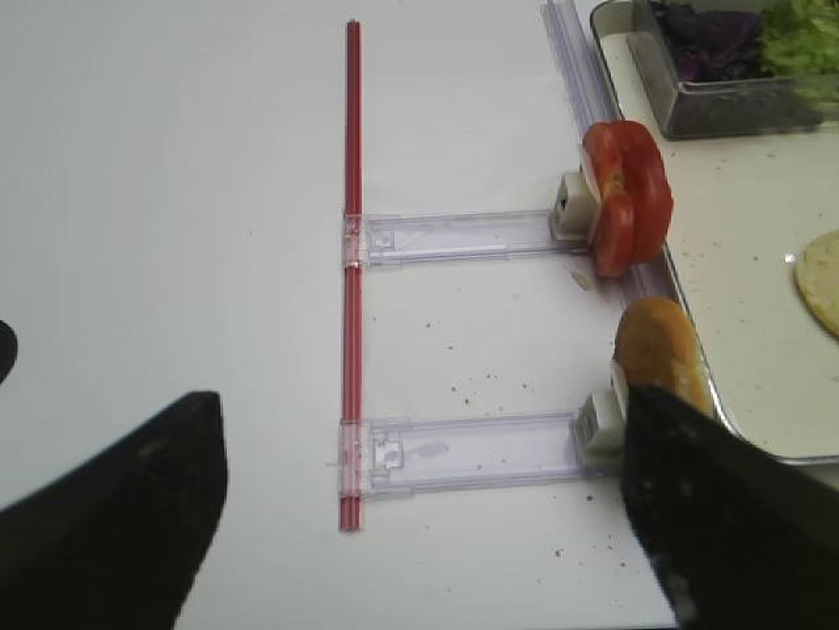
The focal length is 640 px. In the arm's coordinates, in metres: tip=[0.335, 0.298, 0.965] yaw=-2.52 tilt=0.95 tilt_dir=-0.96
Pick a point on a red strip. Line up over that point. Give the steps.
Red strip: at (350, 504)
Going straight down, the gripper lands at: (416, 595)
Offset right in the image ≈ -0.032 m
Offset up in the image ≈ 0.040 m
Image right, in the arm's axes = (cos(yaw), sin(yaw)) = (cos(-2.52), sin(-2.52)) = (-0.813, -0.582)
Image up, in the arm's axes = (-sin(yaw), cos(yaw)) = (0.582, -0.813)
Move = offset right × image right + offset up × image up = -0.032 × (-0.813, -0.582) + 0.040 × (0.582, -0.813) = (0.049, -0.014) m
Goal = tip + move = (0.335, 0.298) + (0.049, -0.014) = (0.384, 0.284) m
Distance to move = √(0.049² + (-0.014)²) = 0.051 m
Lined up to begin with (within 0.02 m)? 0.051 ≥ 0.02, so no
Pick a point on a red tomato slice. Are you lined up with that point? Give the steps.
Red tomato slice: at (612, 242)
Going straight down, the gripper lands at: (416, 595)
Offset right in the image ≈ 0.106 m
Offset up in the image ≈ 0.164 m
Image right, in the arm's axes = (cos(yaw), sin(yaw)) = (cos(-2.52), sin(-2.52)) = (-0.813, -0.582)
Image up, in the arm's axes = (-sin(yaw), cos(yaw)) = (0.582, -0.813)
Move = offset right × image right + offset up × image up = 0.106 × (-0.813, -0.582) + 0.164 × (0.582, -0.813) = (0.009, -0.195) m
Goal = tip + move = (0.335, 0.298) + (0.009, -0.195) = (0.344, 0.103) m
Distance to move = √(0.009² + (-0.195)²) = 0.195 m
Lined up (within 0.02 m)? 0.195 ≥ 0.02, so no
